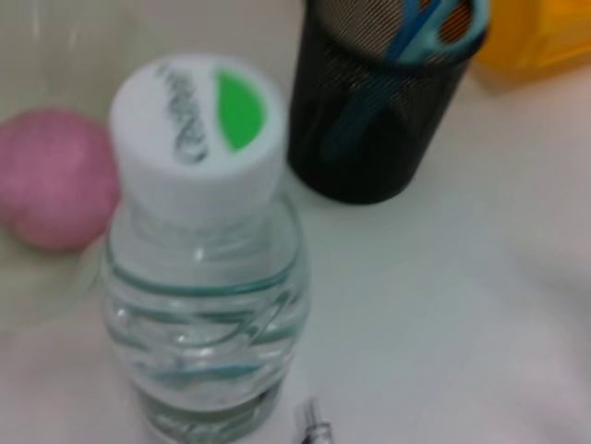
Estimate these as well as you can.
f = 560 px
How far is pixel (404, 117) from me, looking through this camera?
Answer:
Somewhere near 26.0 cm.
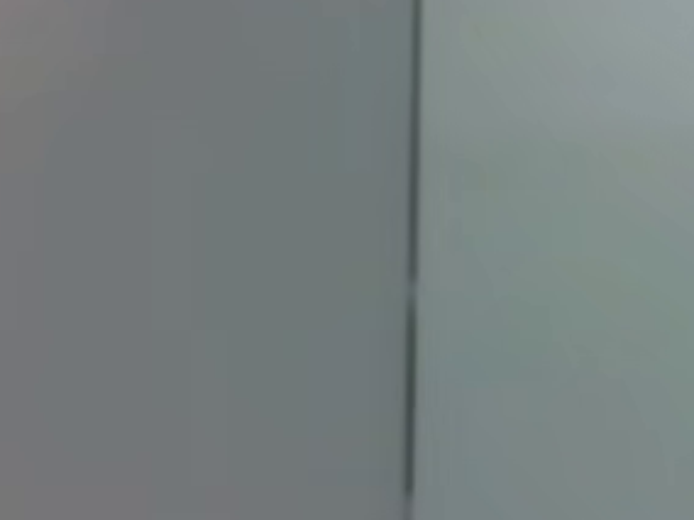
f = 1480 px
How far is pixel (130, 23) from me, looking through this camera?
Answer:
Somewhere near 67.7 cm.
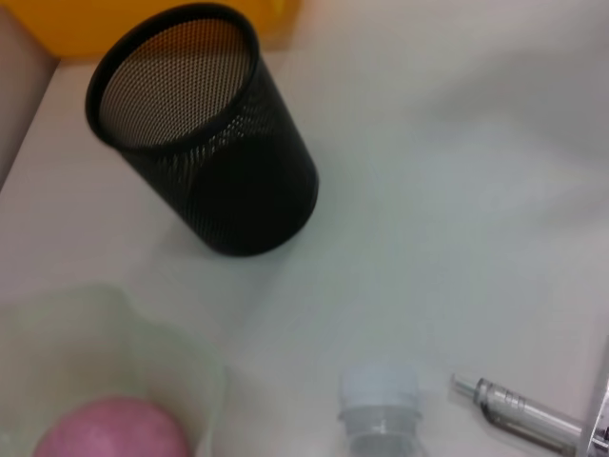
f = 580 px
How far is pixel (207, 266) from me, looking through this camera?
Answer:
Somewhere near 32.5 cm.
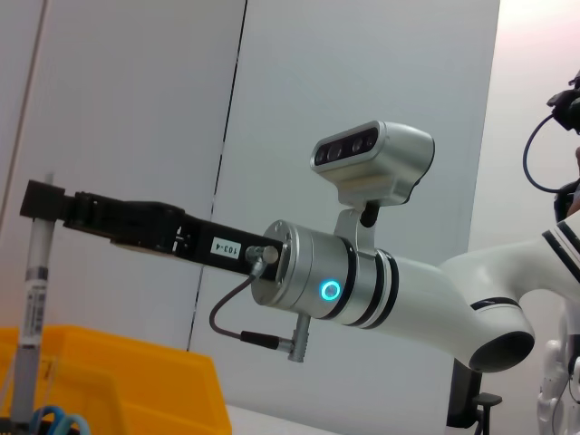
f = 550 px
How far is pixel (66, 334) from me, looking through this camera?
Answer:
Somewhere near 59.1 cm.
